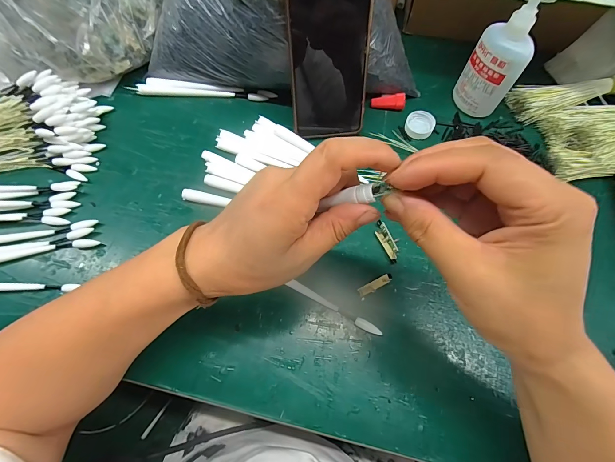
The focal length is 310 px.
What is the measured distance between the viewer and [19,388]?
188 millimetres

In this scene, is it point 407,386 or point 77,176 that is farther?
point 77,176

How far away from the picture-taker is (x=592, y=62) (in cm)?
36.9

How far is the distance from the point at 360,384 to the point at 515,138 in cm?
32.1

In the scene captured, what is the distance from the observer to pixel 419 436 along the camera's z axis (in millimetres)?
243

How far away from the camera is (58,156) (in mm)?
336

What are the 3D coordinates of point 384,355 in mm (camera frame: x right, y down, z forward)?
(68, 109, 269)

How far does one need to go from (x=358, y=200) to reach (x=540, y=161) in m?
0.303

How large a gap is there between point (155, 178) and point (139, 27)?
188 millimetres

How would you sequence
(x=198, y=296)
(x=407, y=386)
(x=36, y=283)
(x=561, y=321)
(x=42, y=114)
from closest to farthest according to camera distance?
(x=561, y=321) → (x=198, y=296) → (x=407, y=386) → (x=36, y=283) → (x=42, y=114)

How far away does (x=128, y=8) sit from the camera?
35.7cm

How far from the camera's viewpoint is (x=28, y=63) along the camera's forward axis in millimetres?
335

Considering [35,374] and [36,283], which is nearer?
[35,374]

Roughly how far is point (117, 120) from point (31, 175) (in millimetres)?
107

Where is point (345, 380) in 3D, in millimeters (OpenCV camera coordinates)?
(32, 126, 259)

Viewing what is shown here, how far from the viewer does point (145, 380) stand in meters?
0.258

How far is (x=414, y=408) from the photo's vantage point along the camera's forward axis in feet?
0.824

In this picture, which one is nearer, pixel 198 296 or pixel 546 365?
pixel 546 365

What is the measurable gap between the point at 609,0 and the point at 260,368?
43.8 cm

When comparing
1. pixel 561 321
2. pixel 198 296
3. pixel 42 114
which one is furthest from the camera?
pixel 42 114

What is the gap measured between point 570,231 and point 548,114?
326 millimetres

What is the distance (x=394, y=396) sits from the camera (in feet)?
0.834

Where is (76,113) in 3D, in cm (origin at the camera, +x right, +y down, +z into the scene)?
(-25.3, -12.8, 34.0)
